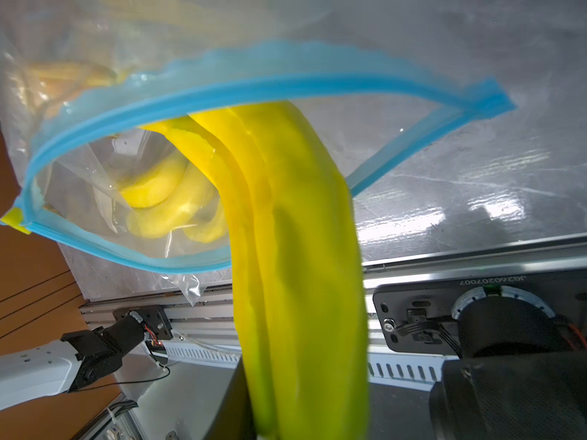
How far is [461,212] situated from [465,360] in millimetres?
117

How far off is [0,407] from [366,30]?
59.5 centimetres

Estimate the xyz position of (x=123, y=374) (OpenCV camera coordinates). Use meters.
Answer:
(-0.485, 0.410, 0.680)

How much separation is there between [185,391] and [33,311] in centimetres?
45.0

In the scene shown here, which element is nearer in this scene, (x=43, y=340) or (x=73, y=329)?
(x=43, y=340)

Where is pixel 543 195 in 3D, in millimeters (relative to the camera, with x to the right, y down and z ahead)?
(186, -17, 196)

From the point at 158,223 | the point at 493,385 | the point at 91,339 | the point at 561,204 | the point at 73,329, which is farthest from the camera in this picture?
the point at 73,329

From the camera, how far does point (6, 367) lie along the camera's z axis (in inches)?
12.57

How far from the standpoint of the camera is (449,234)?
0.23 m

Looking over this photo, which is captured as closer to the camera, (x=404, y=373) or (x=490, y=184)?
(x=490, y=184)

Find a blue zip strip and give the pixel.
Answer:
(277,81)

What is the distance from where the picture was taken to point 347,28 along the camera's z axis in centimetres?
20.9

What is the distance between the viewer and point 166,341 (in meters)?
0.51

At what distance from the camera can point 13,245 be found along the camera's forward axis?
0.58 meters

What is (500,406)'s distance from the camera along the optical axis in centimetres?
12.6

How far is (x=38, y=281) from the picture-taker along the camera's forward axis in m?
0.61

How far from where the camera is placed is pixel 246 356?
0.216 feet

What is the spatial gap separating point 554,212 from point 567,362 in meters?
0.12
